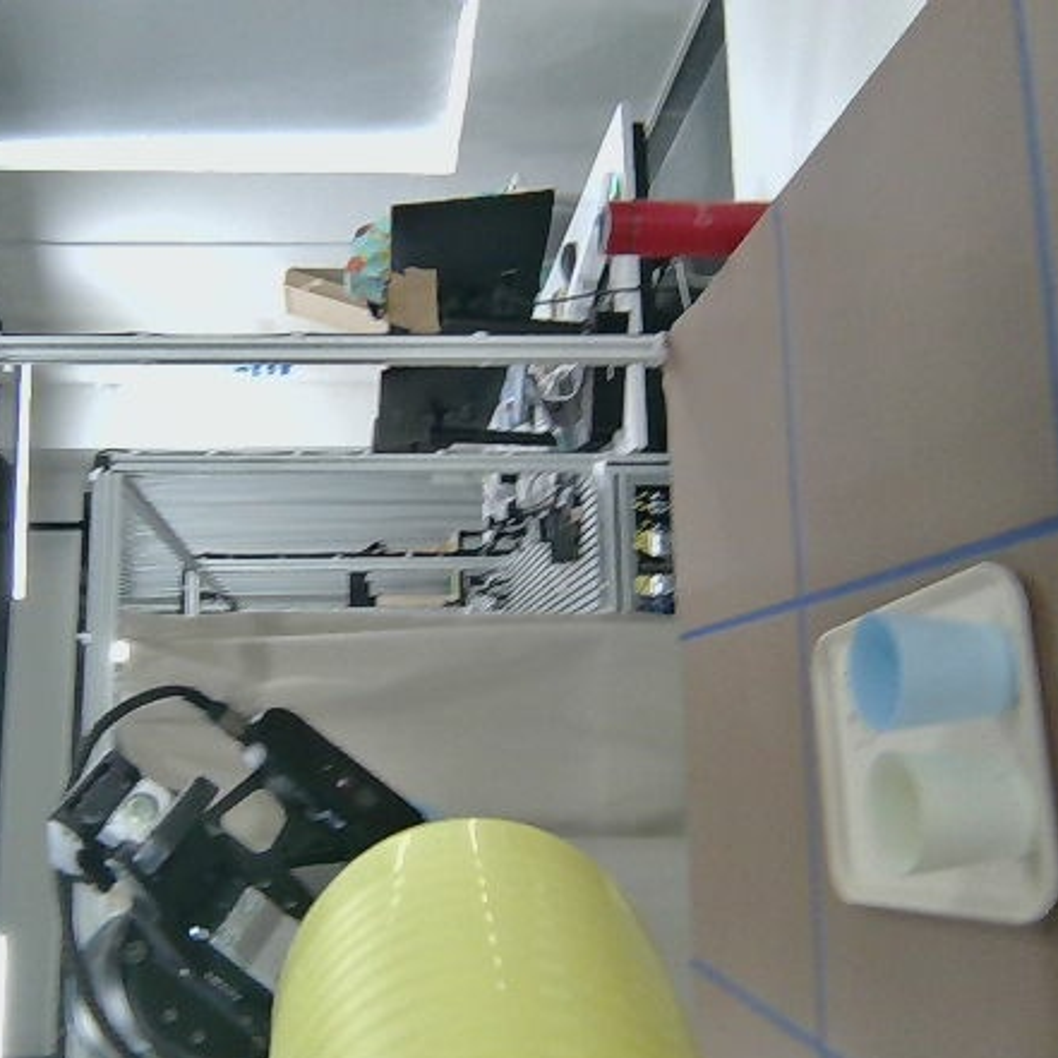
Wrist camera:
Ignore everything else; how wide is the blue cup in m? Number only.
0.066
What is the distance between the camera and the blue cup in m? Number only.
0.680
